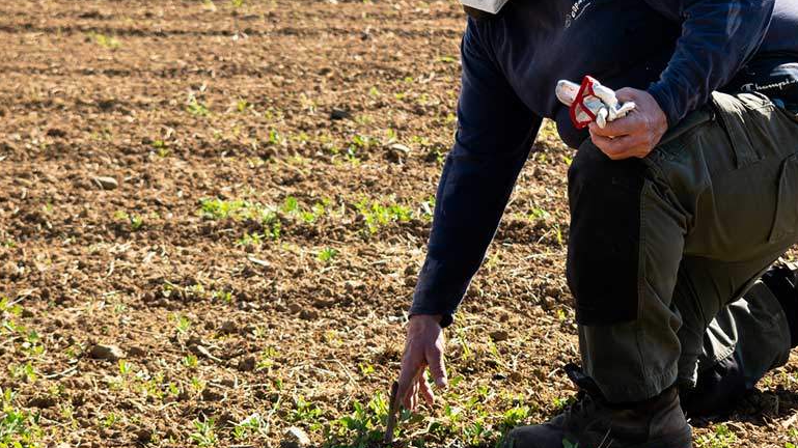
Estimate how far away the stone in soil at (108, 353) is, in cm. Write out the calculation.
Edges: (87, 351), (124, 356)
Physical size ≈ 12.0 cm
Apparent size = √((124 − 87)² + (356 − 351)²) = 37 px
Focal length ≈ 1120 px
Depth = focal length × physical size / apparent size = 1120 × 12.0 / 37 = 363.2 cm
